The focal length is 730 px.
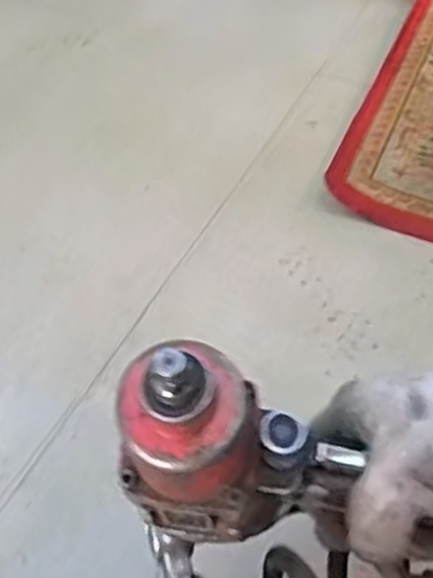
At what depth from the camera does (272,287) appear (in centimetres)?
78.0

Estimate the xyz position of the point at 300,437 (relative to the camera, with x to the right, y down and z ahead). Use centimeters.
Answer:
(3.9, 6.7, 36.5)

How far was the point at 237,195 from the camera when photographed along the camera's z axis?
33.41 inches

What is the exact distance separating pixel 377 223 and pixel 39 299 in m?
0.378

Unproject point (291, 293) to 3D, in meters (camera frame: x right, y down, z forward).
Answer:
(0.076, 0.002, 0.774)

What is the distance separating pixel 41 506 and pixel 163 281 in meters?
0.251

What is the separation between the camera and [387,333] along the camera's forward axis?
74.1cm

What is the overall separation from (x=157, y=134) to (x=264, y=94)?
16.4 centimetres

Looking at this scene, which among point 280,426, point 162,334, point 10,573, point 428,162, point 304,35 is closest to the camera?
point 280,426

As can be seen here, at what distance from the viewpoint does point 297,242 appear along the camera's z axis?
2.652 feet

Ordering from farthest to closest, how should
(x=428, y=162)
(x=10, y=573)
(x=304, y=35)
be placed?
(x=304, y=35)
(x=428, y=162)
(x=10, y=573)

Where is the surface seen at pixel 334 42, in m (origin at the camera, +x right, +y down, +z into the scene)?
(0.176, -0.365, 1.055)

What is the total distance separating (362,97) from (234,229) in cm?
28.6

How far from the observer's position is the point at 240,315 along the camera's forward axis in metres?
0.756

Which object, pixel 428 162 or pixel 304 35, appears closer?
pixel 428 162

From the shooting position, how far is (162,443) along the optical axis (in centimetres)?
33.6

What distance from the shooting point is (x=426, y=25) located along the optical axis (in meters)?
1.027

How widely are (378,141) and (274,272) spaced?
232mm

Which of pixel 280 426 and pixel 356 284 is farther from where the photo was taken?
pixel 356 284

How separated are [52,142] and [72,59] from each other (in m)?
0.204

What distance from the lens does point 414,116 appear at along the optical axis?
3.044 ft

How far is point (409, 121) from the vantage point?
0.920 metres

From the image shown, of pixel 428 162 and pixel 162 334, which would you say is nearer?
pixel 162 334
